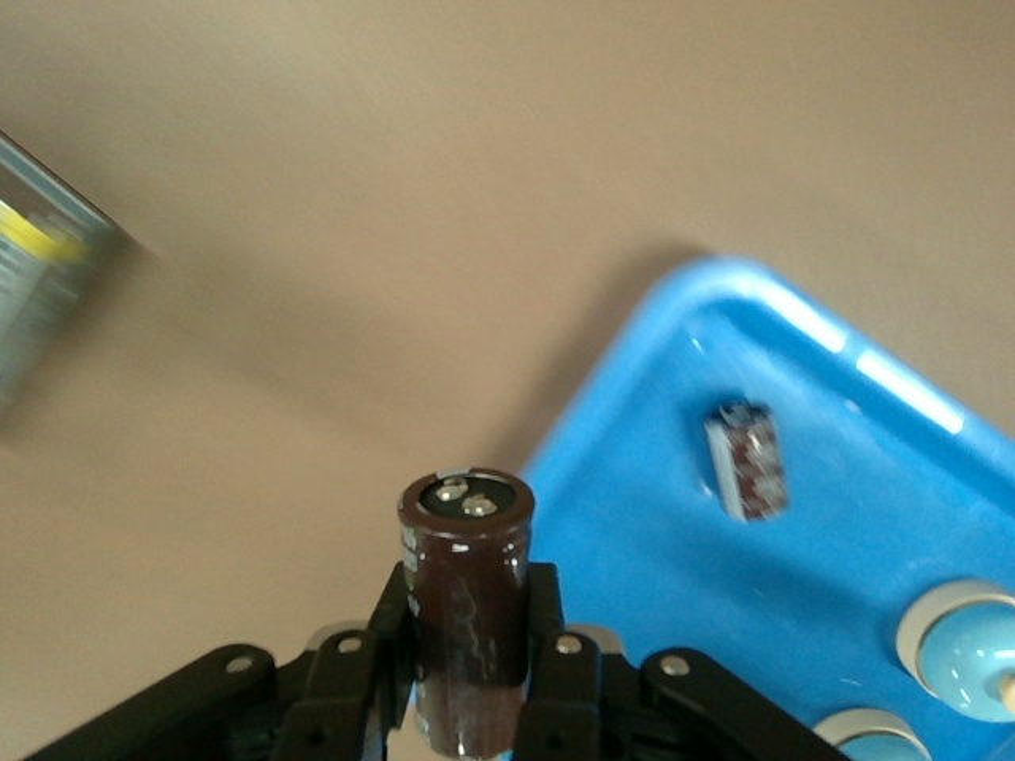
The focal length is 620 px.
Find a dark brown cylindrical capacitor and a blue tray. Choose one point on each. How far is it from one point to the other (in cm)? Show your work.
Dark brown cylindrical capacitor: pixel (467, 519), depth ≈ 12.5 cm
Blue tray: pixel (900, 479), depth ≈ 29.1 cm
Offset across the image ≈ 19.5 cm
Depth offset = 29.1 − 12.5 = 16.6 cm
Distance = √(offset across the image² + depth offset²) = √(19.5² + 16.6²) = 25.6 cm
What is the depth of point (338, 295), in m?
0.28
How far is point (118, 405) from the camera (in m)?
0.29
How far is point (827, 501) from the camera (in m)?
0.29
